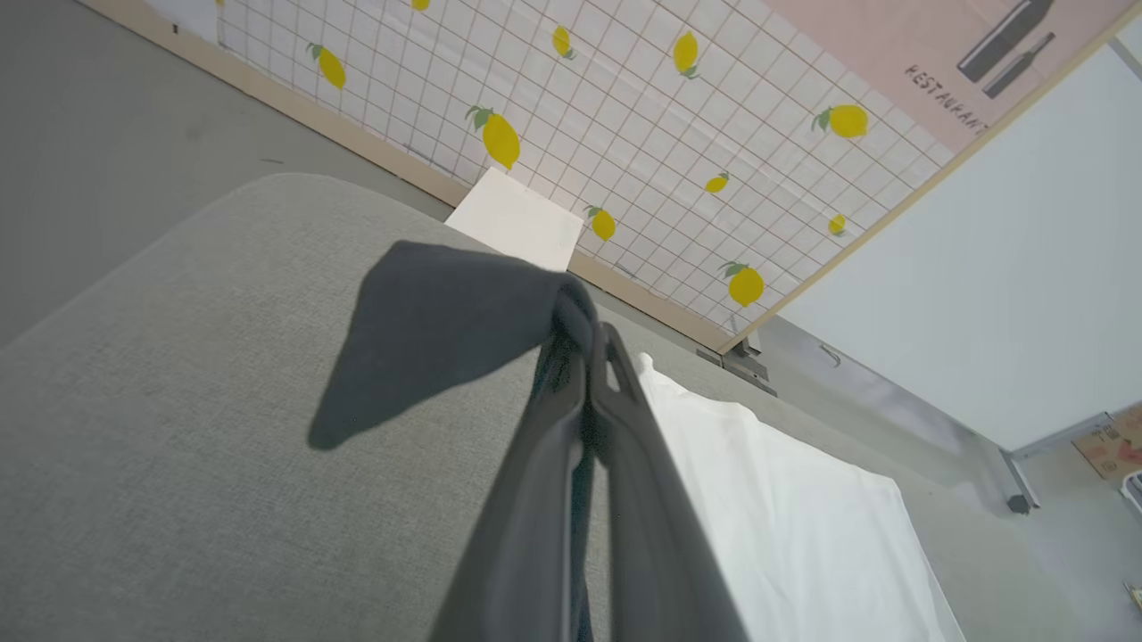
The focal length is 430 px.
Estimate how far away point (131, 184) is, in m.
0.680
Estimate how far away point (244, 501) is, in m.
0.216
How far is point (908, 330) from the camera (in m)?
1.145
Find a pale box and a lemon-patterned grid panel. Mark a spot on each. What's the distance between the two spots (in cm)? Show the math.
Pale box: pixel (517, 218), depth ≈ 81.6 cm
Lemon-patterned grid panel: pixel (624, 115), depth ≈ 75.6 cm
Offset in the image plane ≈ 25.8 cm
Depth offset = 81.6 − 75.6 = 6.0 cm
Straight-line distance = √(offset in the image plane² + depth offset²) = √(25.8² + 6.0²) = 26.5 cm
